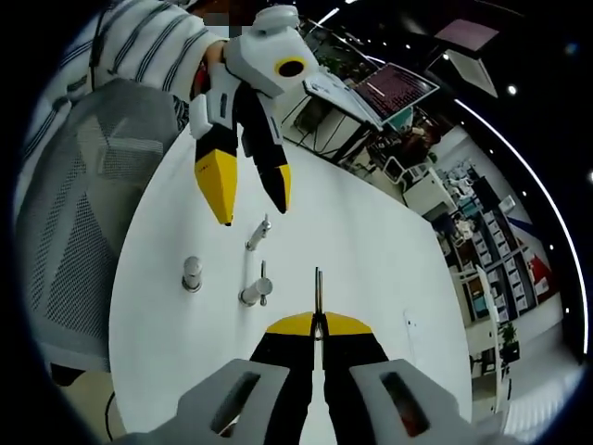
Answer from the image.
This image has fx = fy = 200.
pixel column 355, row 117 vs pixel column 396, row 323 nearer: pixel column 396, row 323
foreground pick, pixel column 365, row 172 vs the white table located at column 370, row 232: white table located at column 370, row 232
nearer of pixel column 392, row 124 and pixel column 321, row 197: pixel column 321, row 197
camera range to pixel column 204, row 257 (inches): 9.3
